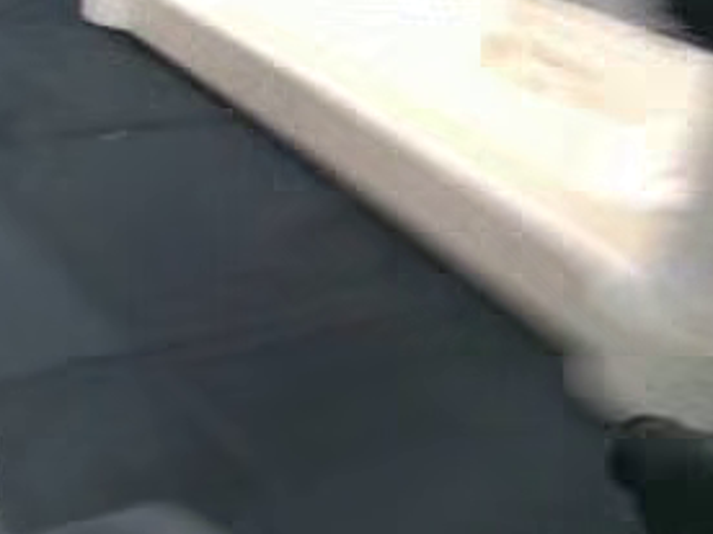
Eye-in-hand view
1. Which is the closer of the two, the spot at pixel <458, 447> or the spot at pixel <187, 60>?
the spot at pixel <458, 447>
2. What depth would a depth sensor at the camera report for the spot at pixel <192, 143>? [cm]
47.4 centimeters
3. Based on this photo, what's the distance between the spot at pixel <192, 143> and the spot at pixel <55, 161>? [cm]
6.9 centimeters
4. What distance separates the spot at pixel <497, 465> from the camera? [cm]
29.1 centimeters
